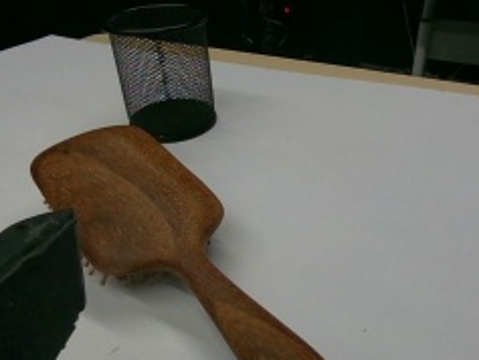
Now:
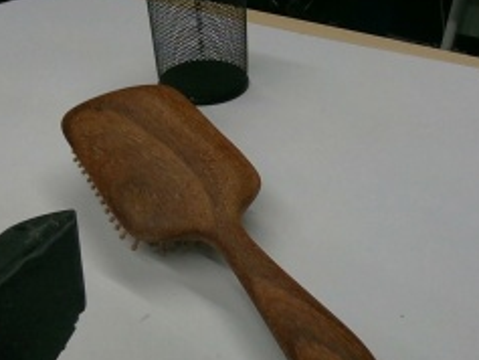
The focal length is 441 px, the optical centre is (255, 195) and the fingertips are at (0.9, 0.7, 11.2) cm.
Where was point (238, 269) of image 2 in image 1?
[201, 295]
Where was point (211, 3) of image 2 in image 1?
[173, 45]
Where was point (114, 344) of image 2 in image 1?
out of view
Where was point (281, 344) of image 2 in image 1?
out of view
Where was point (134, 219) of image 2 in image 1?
[100, 254]
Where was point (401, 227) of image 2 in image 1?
[366, 244]
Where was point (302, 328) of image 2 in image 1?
[262, 347]
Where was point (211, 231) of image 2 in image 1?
[174, 260]
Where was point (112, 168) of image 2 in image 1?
[78, 207]
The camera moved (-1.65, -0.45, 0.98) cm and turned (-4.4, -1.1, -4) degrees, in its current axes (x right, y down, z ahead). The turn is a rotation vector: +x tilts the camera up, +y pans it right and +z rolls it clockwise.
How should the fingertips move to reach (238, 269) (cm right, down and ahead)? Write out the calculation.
Match in image 1: (201, 295)
Lens distortion: small
With the camera's turn undone = (201, 295) rotated by (4.4, 1.1, 4) degrees = (205, 256)
Disparity in x = 205 - 238 = -33 px
Pixels from centre = 205 - 255 = -50 px
Depth = (focal length * move right - pixels from centre * move ahead) / disparity = (441 * (-1.65) - (-50) * 0.98) / (-33) = (-727.65 - (-49)) / (-33) = -678.65 / (-33) = 20.6 cm
Right of the camera = (x - centre x) * depth / focal length = (238 - 255) * 20.6 / 441 = -0.8 cm
Down from the camera = (y - centre y) * depth / focal length = (269 - 195) * 20.6 / 441 = 3.5 cm
From the fingertips = (right, down, depth) - fingertips = (-0.8, 3.5, 20.6) - (0.9, 0.7, 11.2) = (-1.7, 2.8, 9.4) cm
Between the fingers? no
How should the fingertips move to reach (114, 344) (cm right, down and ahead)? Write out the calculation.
Match in image 1: out of view, so can't triangulate
Estimated depth: about 20.0 cm
Right of the camera = (x - centre x) * depth / focal length = (114 - 255) * 20.0 / 441 = -6.4 cm
Down from the camera = (y - centre y) * depth / focal length = (344 - 195) * 20.0 / 441 = 6.8 cm
From the fingertips = (right, down, depth) - fingertips = (-6.4, 6.8, 20.0) - (0.9, 0.7, 11.2) = (-7.3, 6.1, 8.8) cm
Between the fingers? no
